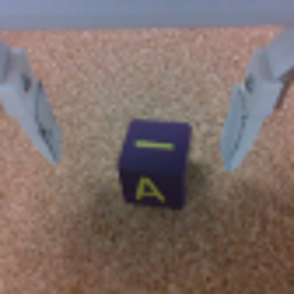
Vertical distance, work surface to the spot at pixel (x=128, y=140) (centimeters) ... 3.5
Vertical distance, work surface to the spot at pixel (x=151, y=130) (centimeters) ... 3.6
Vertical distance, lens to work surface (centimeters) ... 18.2
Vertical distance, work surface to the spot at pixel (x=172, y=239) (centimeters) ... 0.0
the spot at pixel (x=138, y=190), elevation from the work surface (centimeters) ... 1.6
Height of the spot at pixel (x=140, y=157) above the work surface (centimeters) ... 3.5
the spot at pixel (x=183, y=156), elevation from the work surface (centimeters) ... 3.5
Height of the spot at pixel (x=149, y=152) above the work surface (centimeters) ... 3.5
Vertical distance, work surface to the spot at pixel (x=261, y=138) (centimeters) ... 0.0
